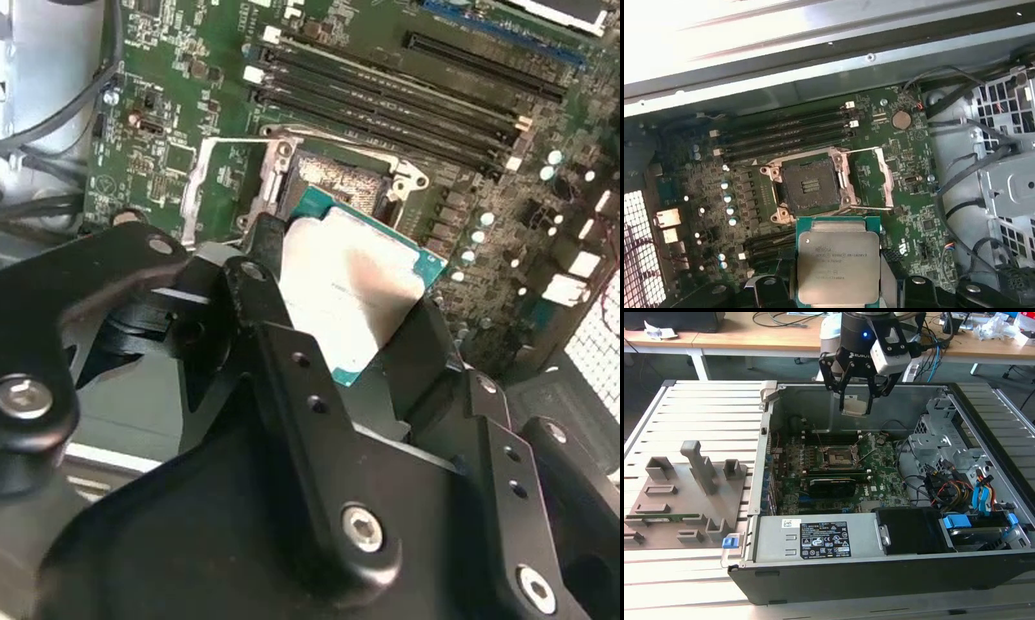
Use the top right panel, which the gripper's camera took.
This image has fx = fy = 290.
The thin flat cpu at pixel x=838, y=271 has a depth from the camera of 5.7 inches.
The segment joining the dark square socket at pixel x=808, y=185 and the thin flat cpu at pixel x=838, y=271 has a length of 7.0 inches.
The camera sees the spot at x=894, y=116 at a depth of 12.5 inches.
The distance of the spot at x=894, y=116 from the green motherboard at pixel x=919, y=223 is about 4.9 inches.
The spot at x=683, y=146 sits 12.4 inches from the camera.
